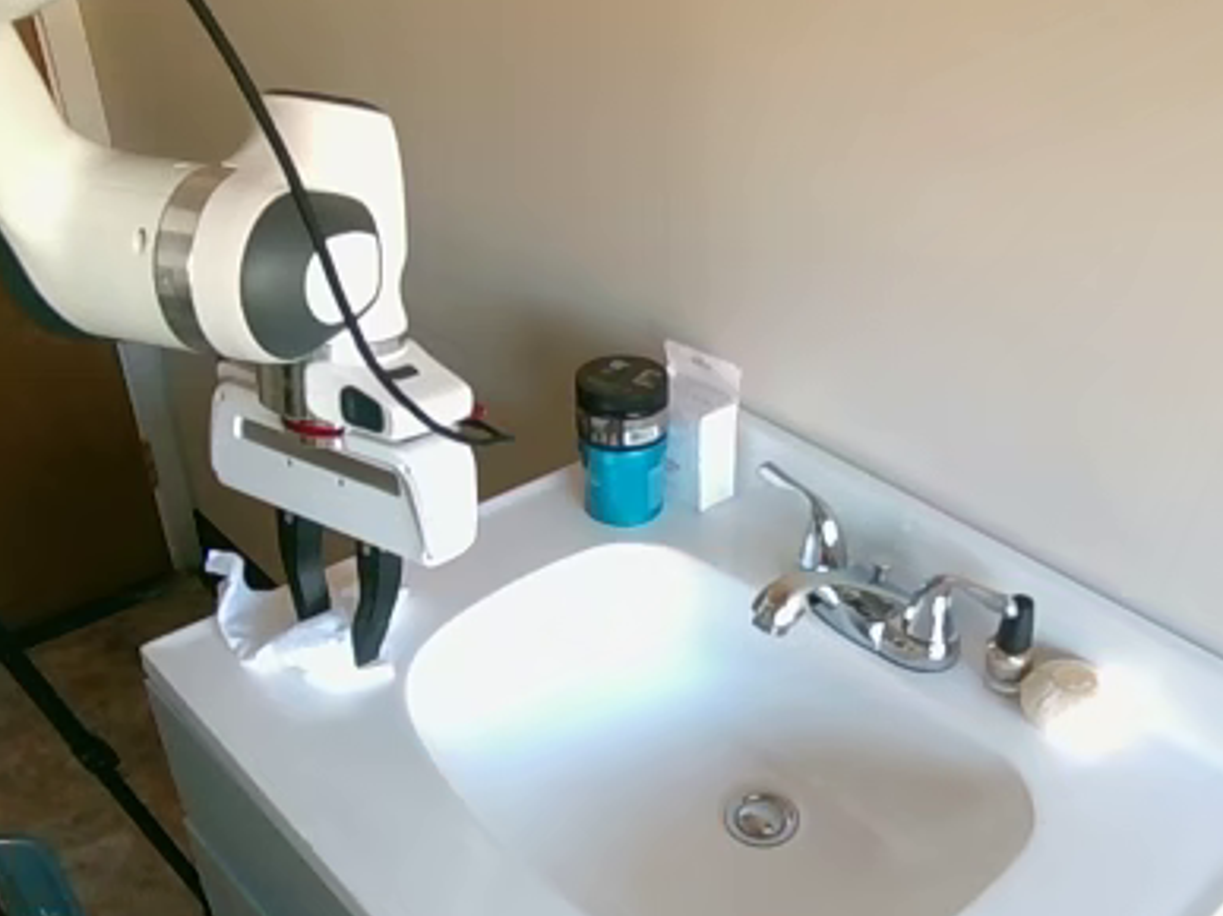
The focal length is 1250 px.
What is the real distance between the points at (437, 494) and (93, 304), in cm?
19.9
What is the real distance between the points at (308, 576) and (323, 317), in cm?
24.2
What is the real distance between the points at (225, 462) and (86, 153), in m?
0.234
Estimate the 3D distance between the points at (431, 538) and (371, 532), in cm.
5.1
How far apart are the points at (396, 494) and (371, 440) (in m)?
0.036
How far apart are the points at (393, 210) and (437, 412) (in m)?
0.114
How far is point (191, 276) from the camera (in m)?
0.595
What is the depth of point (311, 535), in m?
0.810
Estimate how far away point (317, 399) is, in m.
0.709
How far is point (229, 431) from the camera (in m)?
0.797
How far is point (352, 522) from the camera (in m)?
0.758
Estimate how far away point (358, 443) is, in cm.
71.7
